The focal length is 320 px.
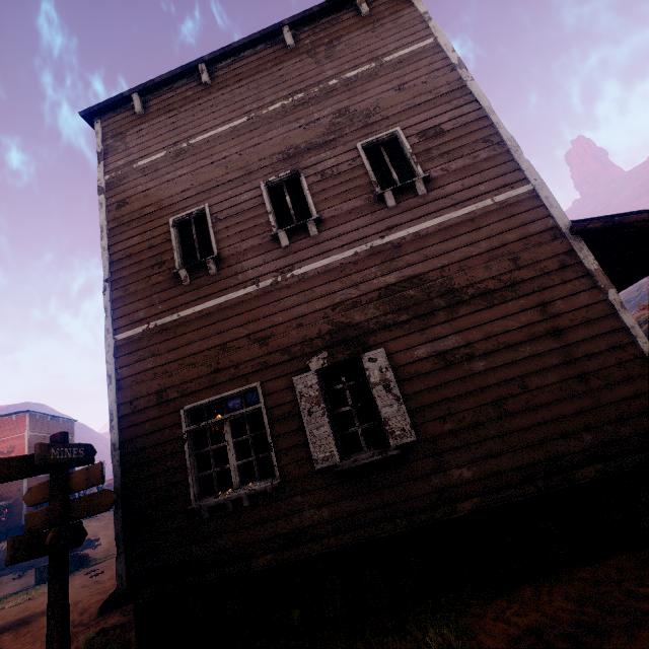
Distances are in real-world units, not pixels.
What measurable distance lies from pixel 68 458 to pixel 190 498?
5.67 ft

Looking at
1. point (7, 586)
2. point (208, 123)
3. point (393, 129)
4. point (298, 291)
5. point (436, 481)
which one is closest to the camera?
point (436, 481)

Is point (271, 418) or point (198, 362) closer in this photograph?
point (271, 418)

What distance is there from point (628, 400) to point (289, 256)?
17.4ft

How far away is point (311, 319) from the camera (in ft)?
17.6

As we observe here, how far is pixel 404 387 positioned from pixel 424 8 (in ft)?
26.4

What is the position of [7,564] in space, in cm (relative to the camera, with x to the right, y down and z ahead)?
(-343, 259, 351)

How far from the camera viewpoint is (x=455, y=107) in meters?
6.04

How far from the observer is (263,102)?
280 inches

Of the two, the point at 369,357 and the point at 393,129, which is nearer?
the point at 369,357

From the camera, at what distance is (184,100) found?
25.2 ft

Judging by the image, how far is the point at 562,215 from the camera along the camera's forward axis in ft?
16.5

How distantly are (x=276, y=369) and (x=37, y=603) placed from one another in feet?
46.0

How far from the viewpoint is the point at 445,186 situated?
5609 millimetres

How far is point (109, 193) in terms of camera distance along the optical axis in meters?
7.25

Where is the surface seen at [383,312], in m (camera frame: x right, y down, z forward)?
(0.94, -0.18, 5.14)

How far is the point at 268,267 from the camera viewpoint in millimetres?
5840

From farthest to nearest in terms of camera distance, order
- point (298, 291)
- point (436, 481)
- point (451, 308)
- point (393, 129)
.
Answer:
point (393, 129)
point (298, 291)
point (451, 308)
point (436, 481)

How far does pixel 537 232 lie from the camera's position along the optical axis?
5027 millimetres

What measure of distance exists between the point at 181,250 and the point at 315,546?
558cm

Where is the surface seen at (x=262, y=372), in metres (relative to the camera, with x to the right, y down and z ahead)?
(-1.01, 0.78, 5.27)

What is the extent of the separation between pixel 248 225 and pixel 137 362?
322cm

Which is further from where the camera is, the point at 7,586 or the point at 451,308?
the point at 7,586
